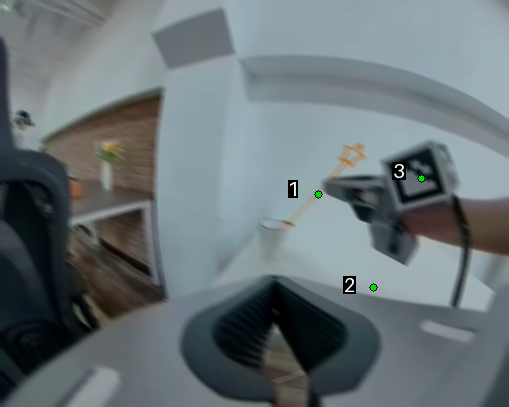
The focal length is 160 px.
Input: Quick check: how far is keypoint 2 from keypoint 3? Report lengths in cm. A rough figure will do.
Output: 30
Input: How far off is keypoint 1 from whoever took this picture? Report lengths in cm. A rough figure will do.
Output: 72
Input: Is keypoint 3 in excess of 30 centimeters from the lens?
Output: No
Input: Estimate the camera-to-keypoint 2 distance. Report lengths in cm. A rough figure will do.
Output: 30
